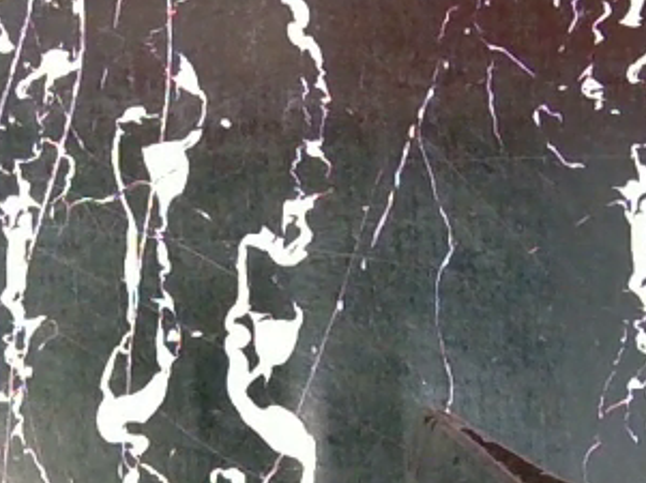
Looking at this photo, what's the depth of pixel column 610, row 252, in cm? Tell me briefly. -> The z-distance from the camera to pixel column 610, row 252 is 27.0 cm.
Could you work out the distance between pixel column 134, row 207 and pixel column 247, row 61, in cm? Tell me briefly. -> Pixel column 247, row 61 lies at a distance from pixel column 134, row 207 of about 5.8 cm.
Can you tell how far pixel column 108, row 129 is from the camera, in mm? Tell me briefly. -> Pixel column 108, row 129 lies at roughly 259 mm from the camera.
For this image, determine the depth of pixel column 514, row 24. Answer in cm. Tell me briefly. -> Pixel column 514, row 24 appears at a camera distance of 28.1 cm.
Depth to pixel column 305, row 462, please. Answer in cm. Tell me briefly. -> Looking through the camera, pixel column 305, row 462 is about 24.7 cm away.
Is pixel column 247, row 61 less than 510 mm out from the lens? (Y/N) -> Y
